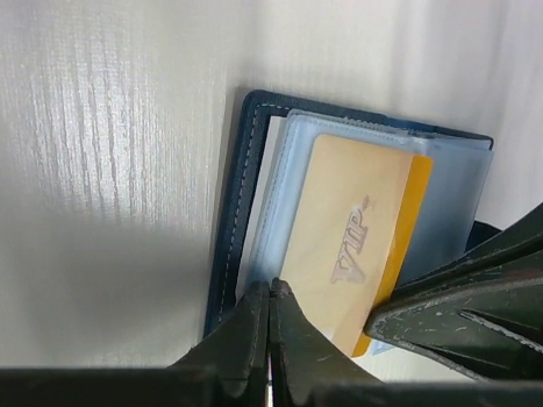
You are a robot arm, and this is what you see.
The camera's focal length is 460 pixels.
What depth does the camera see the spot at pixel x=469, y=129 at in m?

0.222 m.

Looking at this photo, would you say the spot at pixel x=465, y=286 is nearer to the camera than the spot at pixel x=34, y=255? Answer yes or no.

No.

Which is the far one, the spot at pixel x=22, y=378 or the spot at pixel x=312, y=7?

The spot at pixel x=312, y=7.

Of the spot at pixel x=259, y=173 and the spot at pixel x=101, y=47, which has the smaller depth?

The spot at pixel x=101, y=47.

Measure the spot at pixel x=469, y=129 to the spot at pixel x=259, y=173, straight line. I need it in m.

0.134 m.

